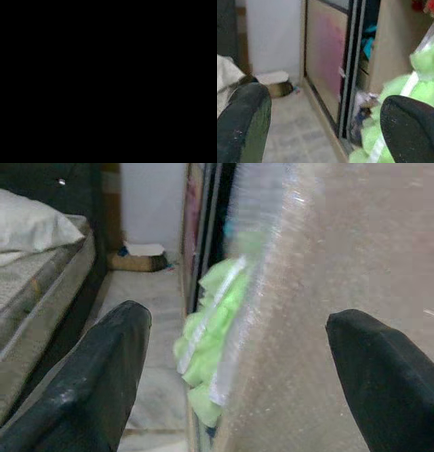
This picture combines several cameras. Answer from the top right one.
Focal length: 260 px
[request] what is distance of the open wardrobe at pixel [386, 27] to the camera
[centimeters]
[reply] I'd say 104.2 cm.
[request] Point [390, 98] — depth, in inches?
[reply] Roughly 4.0 in.
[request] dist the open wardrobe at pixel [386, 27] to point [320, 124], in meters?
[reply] That's roughly 0.671 m.
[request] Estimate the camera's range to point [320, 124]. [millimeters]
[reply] 1456 mm from the camera.
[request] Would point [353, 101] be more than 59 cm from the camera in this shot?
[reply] Yep.
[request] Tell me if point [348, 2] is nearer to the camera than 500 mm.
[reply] Nope.
